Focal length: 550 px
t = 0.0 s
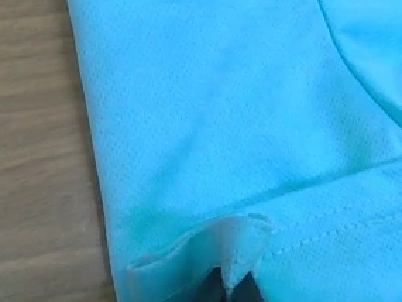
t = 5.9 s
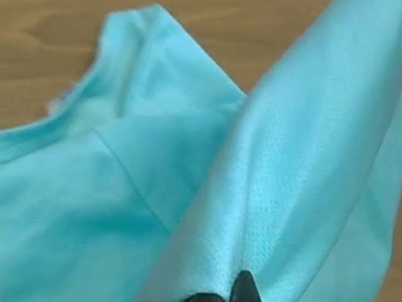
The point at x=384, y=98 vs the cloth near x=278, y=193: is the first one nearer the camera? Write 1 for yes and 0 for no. 0
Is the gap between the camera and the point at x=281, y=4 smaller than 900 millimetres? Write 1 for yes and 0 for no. 1
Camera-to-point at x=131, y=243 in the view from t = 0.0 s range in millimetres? It's 160 millimetres away.
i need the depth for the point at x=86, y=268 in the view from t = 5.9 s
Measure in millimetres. The point at x=86, y=268 in the view from t = 5.9 s sits about 255 millimetres away.
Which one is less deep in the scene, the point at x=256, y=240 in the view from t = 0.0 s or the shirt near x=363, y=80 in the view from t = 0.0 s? That's the point at x=256, y=240 in the view from t = 0.0 s.
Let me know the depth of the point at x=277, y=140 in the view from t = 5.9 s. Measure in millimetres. Around 172 millimetres.
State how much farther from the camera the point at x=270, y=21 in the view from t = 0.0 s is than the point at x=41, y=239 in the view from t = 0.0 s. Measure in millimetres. Close to 38 millimetres.
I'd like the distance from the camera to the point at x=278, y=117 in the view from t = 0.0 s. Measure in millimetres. The depth is 185 millimetres.
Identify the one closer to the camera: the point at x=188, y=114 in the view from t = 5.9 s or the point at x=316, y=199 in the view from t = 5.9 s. Looks like the point at x=316, y=199 in the view from t = 5.9 s.
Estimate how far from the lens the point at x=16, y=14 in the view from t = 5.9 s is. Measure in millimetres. 335 millimetres.
